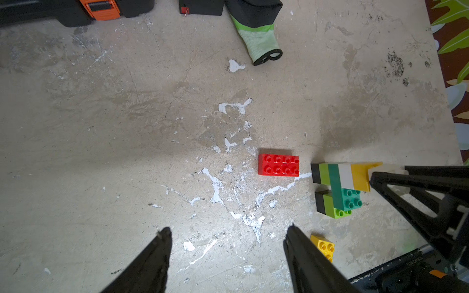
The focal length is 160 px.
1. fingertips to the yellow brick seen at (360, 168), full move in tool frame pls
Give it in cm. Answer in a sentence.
The TCP reaches the yellow brick seen at (360, 168) after a tool-frame translation of 16.3 cm to the right, 3.2 cm down and 11.1 cm forward.
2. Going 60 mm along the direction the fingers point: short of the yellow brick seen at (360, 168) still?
yes
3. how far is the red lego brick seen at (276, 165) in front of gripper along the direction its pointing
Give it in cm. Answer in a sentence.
The forward distance from the fingertips along the gripper's axis to the red lego brick seen at (276, 165) is 15.4 cm.
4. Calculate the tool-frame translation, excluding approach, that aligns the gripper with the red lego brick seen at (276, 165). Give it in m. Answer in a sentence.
To center the red lego brick seen at (276, 165) on the tool axis, the gripper moves 0.069 m to the right and 0.058 m down.
